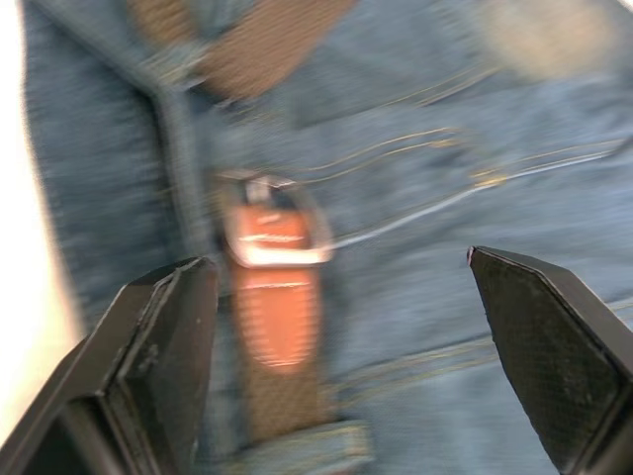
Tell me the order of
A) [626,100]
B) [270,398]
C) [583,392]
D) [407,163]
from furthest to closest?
[626,100] > [407,163] > [270,398] > [583,392]

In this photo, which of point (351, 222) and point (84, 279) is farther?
point (351, 222)

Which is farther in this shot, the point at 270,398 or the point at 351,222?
the point at 351,222

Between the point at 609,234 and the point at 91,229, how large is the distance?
0.259 m

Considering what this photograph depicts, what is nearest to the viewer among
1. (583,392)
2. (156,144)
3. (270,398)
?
(583,392)

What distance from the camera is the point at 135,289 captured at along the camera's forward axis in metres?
0.070

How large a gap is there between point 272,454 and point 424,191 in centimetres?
13.2

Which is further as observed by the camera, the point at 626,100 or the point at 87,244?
the point at 626,100

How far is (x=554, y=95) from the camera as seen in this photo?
234 mm

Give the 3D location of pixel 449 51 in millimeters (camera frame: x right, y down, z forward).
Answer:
(88, -120, 253)

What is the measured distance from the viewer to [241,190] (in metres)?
0.152

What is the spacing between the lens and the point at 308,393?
0.133 meters

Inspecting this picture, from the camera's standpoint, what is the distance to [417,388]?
151 mm

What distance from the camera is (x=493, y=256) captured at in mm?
92

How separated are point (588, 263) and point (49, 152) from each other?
259mm

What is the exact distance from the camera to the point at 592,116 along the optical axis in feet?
0.771

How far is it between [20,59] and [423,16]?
23.5 cm

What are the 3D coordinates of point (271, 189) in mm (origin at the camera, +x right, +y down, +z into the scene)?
(-18, -18, 158)

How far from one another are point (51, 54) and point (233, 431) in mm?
166

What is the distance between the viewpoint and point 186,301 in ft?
0.253

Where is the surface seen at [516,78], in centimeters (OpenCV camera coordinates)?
(13.2, -10.3, 25.1)

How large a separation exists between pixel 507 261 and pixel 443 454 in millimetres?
96

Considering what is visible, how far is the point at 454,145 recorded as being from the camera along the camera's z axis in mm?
204
